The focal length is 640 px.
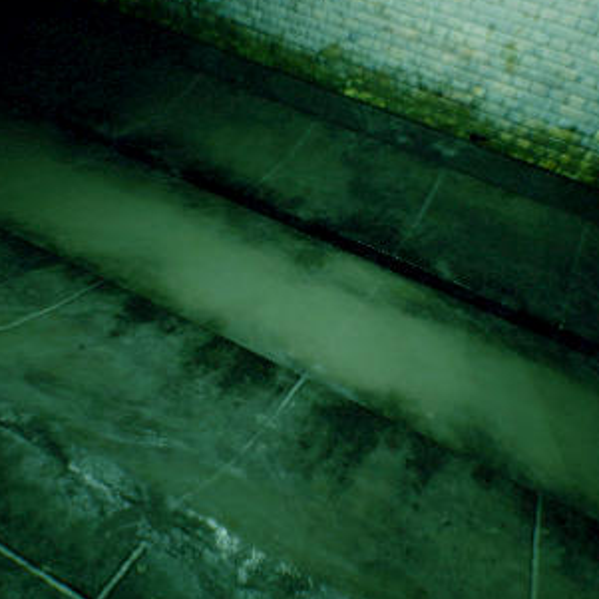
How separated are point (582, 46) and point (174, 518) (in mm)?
4646

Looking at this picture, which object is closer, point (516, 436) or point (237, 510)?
point (237, 510)

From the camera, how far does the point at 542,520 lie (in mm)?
2902

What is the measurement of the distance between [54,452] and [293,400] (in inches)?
49.4

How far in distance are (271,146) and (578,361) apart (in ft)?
10.0

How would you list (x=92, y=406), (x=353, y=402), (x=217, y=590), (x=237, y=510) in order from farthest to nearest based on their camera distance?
(x=353, y=402) > (x=92, y=406) > (x=237, y=510) > (x=217, y=590)

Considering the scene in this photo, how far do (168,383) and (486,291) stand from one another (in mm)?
2542

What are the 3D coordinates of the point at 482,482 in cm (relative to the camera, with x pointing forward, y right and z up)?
(301, 85, -84)

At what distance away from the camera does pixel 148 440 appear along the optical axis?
2510mm

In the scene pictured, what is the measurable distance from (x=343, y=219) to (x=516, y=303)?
1430 millimetres

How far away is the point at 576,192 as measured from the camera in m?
5.24

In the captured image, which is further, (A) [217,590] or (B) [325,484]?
(B) [325,484]

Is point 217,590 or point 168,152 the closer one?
point 217,590

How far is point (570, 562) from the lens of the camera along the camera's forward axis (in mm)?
2737

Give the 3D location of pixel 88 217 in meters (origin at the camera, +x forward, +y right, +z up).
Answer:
(4.33, -1.43, 0.57)

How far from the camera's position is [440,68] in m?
5.33

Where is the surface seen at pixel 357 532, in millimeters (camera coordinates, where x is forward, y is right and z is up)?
(2470, 220, -870)

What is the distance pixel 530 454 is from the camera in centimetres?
344

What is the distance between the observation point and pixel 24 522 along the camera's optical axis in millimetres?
1945

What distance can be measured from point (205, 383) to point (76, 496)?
1.08 meters

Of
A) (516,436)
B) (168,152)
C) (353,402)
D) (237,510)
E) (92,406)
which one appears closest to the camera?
(237,510)

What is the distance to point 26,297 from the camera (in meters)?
3.26

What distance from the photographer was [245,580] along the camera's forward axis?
1.96m
